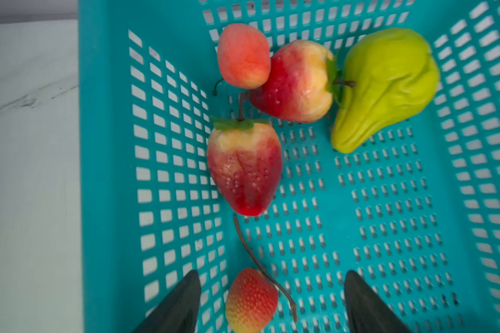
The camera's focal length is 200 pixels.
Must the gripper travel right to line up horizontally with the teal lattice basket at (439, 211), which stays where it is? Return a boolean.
True
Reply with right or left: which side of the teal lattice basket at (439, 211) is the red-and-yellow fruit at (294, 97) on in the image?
Left
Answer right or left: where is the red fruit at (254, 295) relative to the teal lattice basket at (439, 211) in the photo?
Left
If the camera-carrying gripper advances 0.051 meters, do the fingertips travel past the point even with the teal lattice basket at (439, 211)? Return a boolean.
False
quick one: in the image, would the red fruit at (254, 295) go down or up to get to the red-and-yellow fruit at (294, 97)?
Up
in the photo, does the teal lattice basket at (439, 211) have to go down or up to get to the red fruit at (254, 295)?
Down
